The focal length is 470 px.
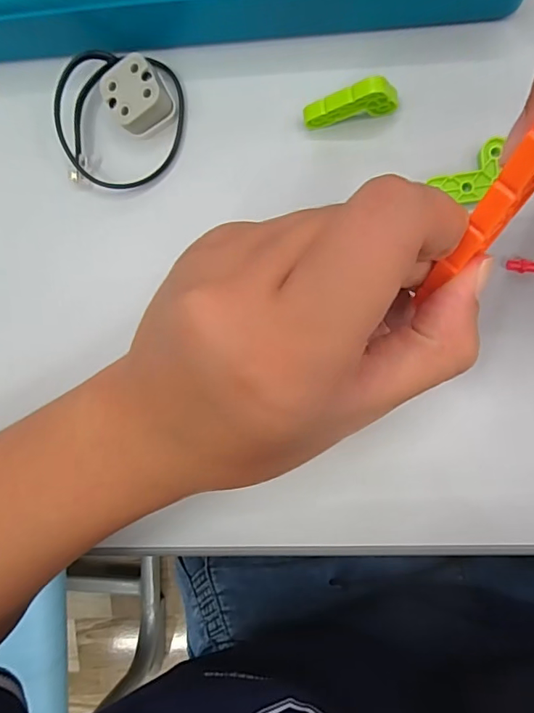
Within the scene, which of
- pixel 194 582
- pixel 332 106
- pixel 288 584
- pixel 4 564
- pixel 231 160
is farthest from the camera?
pixel 194 582

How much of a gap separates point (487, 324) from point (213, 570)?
30.1cm

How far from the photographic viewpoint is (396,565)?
359 mm

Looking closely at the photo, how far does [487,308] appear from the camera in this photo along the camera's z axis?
0.676 ft

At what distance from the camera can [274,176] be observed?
22.1 centimetres

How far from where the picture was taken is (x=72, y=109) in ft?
0.71

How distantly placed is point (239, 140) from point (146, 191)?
5.0 cm

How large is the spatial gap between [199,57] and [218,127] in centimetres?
3.2

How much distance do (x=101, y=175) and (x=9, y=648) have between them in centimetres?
52.5

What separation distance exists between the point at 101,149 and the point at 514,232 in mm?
191

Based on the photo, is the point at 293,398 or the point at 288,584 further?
the point at 288,584

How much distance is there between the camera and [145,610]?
85.2 cm

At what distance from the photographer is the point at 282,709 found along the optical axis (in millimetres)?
198

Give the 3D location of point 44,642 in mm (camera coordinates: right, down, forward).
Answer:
(-254, 327, 542)

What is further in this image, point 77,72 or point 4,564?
point 77,72

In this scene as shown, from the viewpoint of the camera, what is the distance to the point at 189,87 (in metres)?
0.22

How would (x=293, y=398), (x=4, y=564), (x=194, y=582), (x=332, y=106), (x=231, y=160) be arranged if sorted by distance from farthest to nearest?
(x=194, y=582), (x=231, y=160), (x=332, y=106), (x=4, y=564), (x=293, y=398)

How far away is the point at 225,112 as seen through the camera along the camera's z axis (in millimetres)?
220

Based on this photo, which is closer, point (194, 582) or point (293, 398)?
point (293, 398)

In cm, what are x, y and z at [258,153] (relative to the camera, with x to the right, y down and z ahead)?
(-0.4, -9.4, 22.0)

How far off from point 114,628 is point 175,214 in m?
0.95

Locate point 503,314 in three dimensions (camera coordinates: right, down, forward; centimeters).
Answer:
(10.2, -1.8, 20.5)

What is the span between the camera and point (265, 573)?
36.5 centimetres
